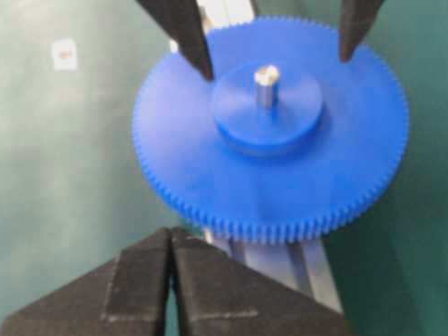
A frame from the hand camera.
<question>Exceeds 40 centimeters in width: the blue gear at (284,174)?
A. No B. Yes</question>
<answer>A. No</answer>
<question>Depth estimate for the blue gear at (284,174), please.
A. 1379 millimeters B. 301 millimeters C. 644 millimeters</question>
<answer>B. 301 millimeters</answer>
